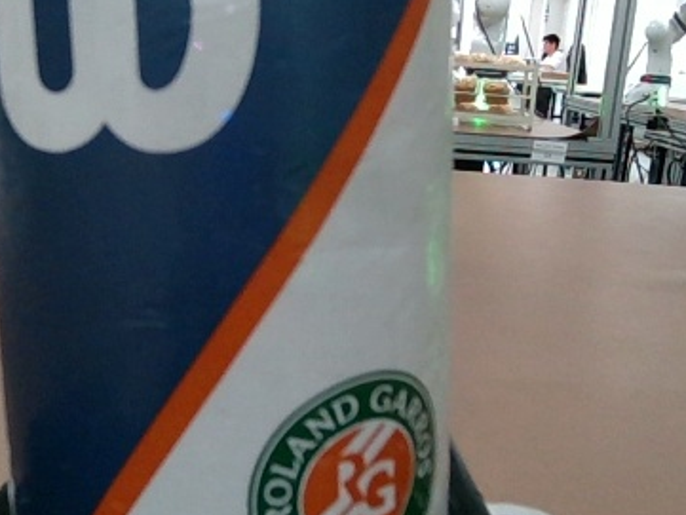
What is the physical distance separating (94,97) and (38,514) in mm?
58

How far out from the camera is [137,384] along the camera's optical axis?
0.088 m

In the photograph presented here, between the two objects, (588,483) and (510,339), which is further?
(510,339)

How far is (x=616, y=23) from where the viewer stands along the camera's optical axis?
1.762 meters

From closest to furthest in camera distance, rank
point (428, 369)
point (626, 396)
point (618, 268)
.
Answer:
point (428, 369) → point (626, 396) → point (618, 268)

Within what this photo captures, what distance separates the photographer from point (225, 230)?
83mm

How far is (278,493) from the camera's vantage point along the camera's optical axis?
0.092 metres

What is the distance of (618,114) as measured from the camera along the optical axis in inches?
71.52

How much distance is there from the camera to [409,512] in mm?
102

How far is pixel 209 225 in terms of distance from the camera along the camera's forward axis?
3.27 inches

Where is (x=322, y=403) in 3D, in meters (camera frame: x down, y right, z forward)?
(0.018, -0.003, 0.091)

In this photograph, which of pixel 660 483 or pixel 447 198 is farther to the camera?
pixel 660 483

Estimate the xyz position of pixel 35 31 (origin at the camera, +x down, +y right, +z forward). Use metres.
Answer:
(-0.026, -0.035, 0.080)

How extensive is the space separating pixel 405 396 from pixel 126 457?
0.036 metres

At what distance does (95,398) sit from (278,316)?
0.025 m

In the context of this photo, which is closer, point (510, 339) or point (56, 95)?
point (56, 95)

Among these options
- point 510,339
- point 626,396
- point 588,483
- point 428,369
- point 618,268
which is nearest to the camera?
point 428,369

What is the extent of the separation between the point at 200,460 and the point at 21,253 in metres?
0.034

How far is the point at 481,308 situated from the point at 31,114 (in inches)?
18.83

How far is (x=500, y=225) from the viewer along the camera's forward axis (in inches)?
31.70

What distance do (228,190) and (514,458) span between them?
0.296 metres

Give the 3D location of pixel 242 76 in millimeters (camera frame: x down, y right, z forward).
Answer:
(-20, -11, 79)

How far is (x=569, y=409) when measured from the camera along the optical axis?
398mm
